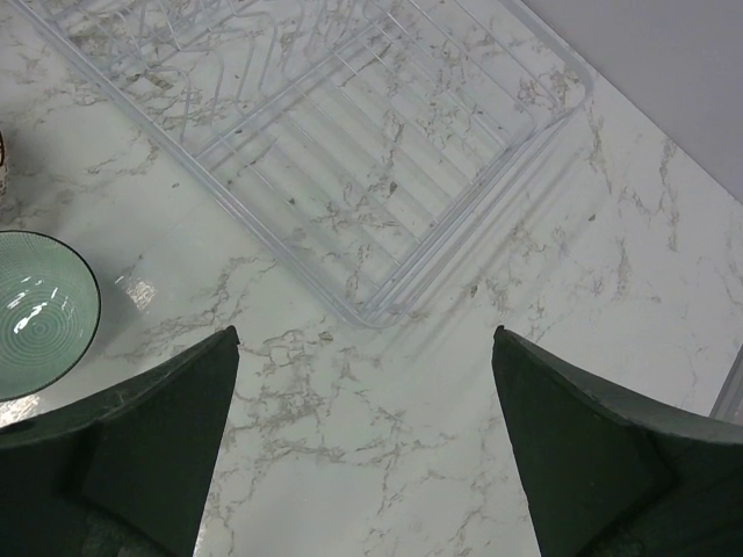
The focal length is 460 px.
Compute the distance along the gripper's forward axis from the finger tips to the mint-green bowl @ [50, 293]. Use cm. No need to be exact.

13 cm

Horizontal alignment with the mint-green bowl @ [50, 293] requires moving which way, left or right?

Left

